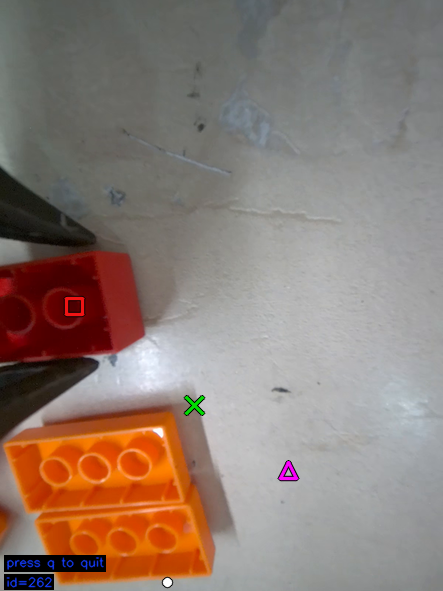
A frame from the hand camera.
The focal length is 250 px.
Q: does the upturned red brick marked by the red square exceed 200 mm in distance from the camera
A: No
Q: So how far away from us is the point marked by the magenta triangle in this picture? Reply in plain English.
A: Measured from the camera, the point marked by the magenta triangle is 99 mm away.
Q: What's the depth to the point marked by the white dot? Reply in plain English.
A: Seen from the camera, the point marked by the white dot lies at a depth of 115 mm.
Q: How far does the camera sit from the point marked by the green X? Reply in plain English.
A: The camera is separated from the point marked by the green X by 101 mm.
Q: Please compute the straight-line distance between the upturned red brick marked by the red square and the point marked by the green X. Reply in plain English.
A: distance from the upturned red brick marked by the red square to the point marked by the green X is roughly 58 mm
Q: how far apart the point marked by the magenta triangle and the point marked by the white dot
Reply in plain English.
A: The segment joining the point marked by the magenta triangle and the point marked by the white dot has a length of 83 mm.
